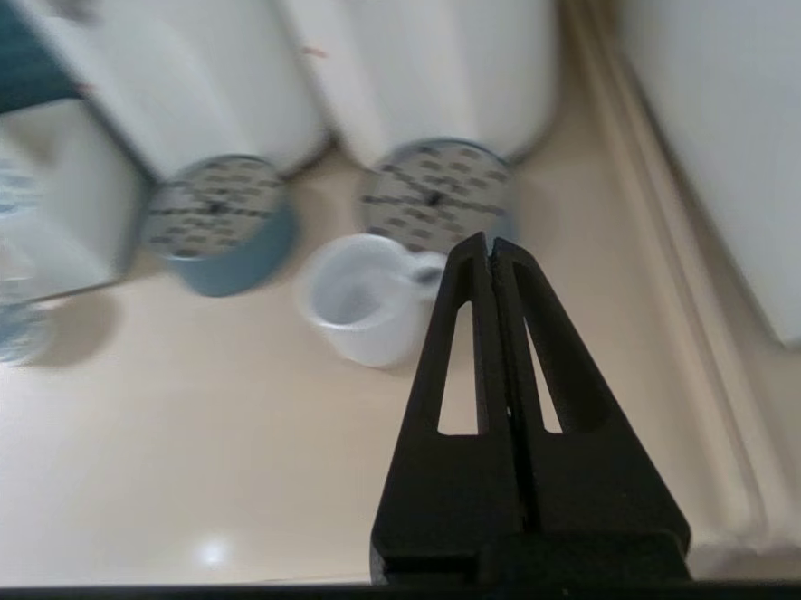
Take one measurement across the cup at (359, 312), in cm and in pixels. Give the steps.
True size ≈ 8.9 cm
Edges: (346, 358), (382, 236)
Apparent size = √((382 − 346)² + (358 − 236)²) = 127 px
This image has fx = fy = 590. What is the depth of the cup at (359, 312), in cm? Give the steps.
Depth = focal length × true size / apparent size = 590 × 8.9 / 127 = 41.3 cm
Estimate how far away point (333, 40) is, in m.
0.42
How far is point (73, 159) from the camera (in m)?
0.51
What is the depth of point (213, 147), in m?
0.52
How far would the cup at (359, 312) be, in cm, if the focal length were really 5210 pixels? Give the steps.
Depth = focal length × true size / apparent size = 5210 × 8.9 / 127 = 365.1 cm
